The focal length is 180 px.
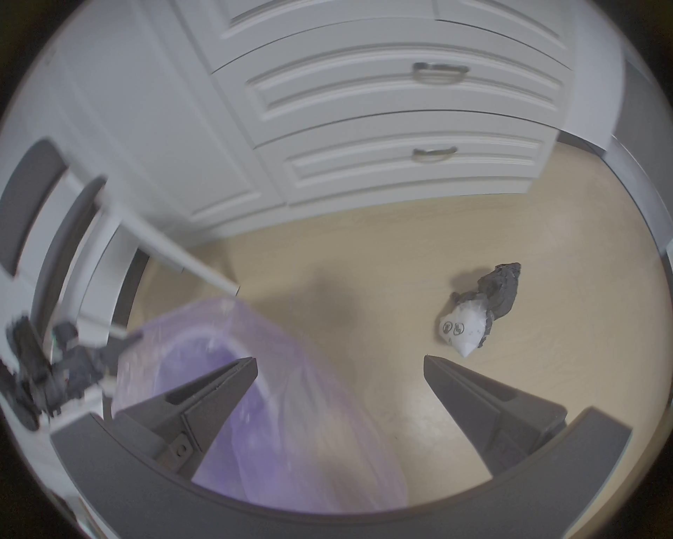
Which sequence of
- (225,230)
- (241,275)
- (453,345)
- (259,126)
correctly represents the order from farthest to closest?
(225,230), (241,275), (259,126), (453,345)

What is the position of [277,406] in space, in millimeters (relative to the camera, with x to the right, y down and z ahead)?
(-50, 115, 128)

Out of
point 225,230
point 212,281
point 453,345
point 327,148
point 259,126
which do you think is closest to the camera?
point 453,345

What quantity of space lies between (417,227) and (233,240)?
1.999 feet

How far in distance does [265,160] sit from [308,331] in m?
0.41

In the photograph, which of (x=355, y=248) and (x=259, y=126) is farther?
(x=355, y=248)

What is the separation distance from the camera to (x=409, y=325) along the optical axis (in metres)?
0.35

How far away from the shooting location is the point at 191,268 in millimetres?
347

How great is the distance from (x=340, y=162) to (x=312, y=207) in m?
0.17

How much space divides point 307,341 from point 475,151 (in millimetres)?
607

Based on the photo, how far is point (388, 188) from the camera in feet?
1.52

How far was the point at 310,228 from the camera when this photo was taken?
54.1cm

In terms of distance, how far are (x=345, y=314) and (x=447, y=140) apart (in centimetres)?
46.0

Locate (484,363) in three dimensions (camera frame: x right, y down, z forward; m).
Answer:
(0.295, 0.185, 0.276)

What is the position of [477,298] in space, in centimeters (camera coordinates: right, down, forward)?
(26.5, 5.2, 28.8)

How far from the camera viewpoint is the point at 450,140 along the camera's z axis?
318mm

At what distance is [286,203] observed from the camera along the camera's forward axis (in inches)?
19.85

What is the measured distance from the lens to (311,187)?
44.8 centimetres

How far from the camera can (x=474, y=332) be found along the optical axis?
248mm

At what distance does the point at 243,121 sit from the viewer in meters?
0.28

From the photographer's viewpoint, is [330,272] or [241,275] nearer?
[330,272]

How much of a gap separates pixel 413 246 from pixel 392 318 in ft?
0.63
